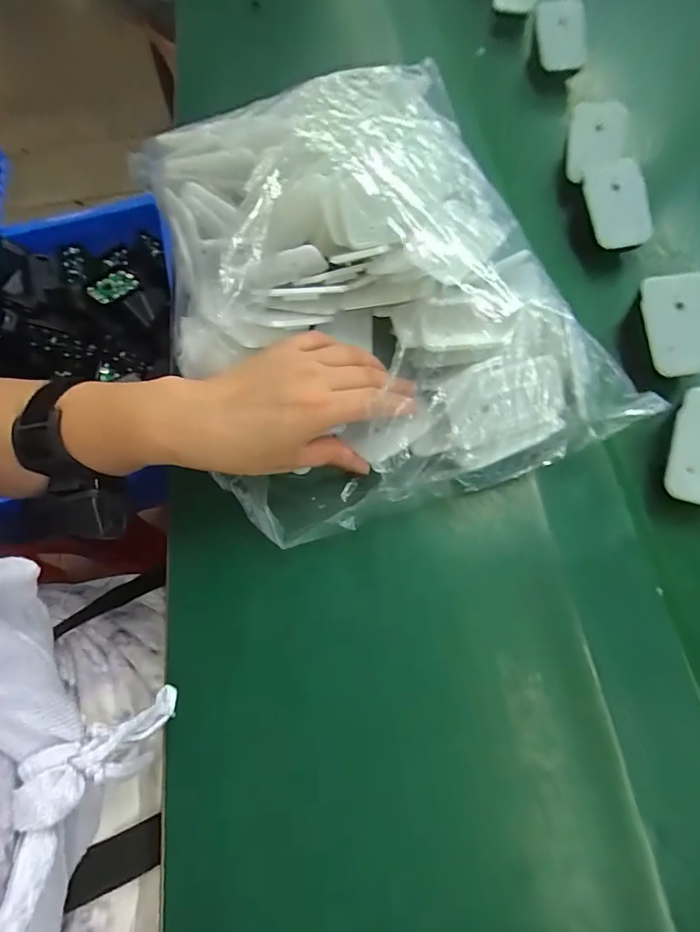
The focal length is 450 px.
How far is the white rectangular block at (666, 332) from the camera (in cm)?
29.4
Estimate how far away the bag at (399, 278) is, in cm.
29.7
